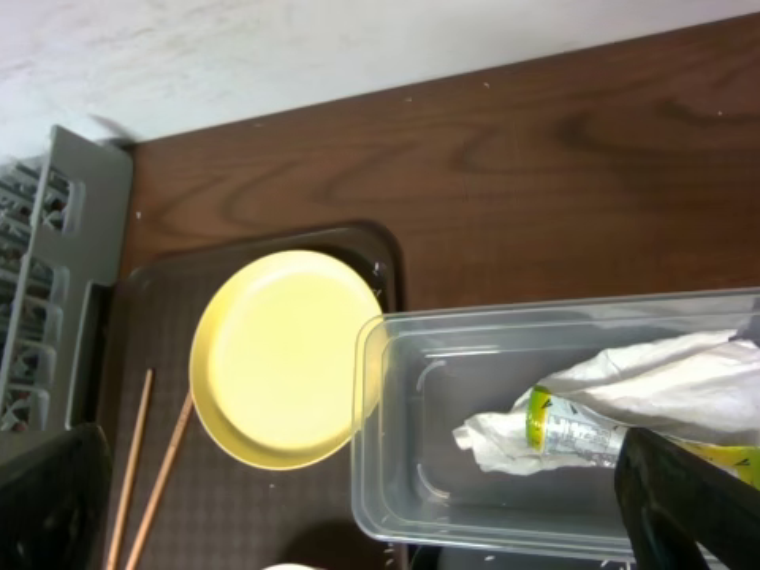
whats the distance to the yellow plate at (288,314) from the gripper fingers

374 mm

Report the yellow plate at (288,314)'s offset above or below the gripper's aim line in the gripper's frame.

down: 147 mm

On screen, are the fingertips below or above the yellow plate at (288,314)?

below

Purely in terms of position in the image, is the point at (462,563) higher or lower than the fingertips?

lower

